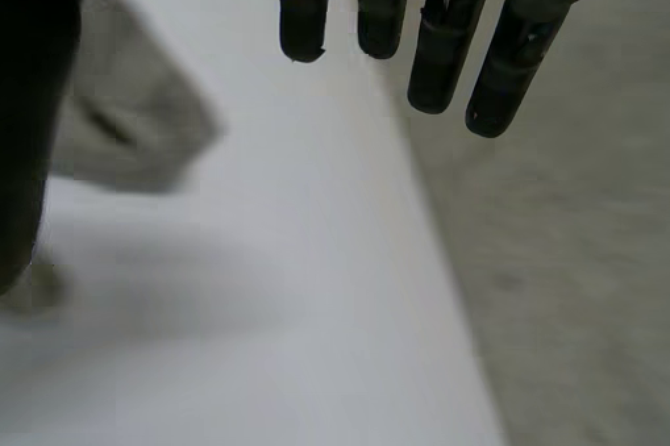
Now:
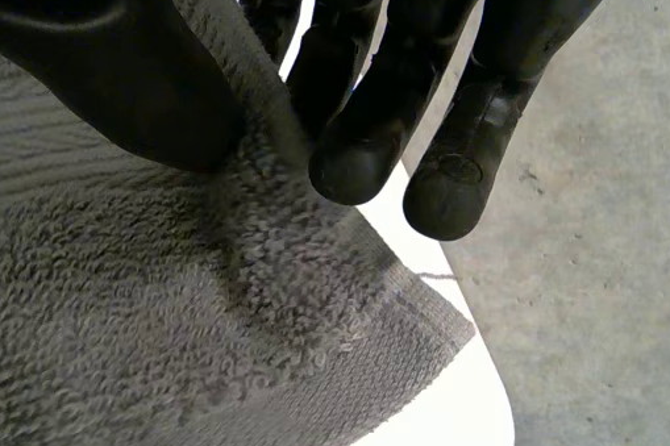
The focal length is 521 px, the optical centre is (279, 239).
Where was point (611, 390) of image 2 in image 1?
out of view
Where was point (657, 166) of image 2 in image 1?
out of view
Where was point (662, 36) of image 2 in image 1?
out of view
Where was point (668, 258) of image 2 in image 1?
out of view
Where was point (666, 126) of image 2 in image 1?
out of view
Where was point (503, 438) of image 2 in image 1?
out of view
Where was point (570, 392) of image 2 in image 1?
out of view
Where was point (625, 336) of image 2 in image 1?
out of view
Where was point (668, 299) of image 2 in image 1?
out of view
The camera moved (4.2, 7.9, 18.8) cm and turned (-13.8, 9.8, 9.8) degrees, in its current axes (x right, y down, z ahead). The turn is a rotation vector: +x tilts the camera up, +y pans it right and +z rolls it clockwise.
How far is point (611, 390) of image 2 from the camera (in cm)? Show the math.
Same point in image 1: out of view, so can't triangulate
Estimated depth: about 51.1 cm
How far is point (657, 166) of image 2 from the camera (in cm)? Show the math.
Same point in image 1: out of view, so can't triangulate
Estimated depth: about 44.7 cm
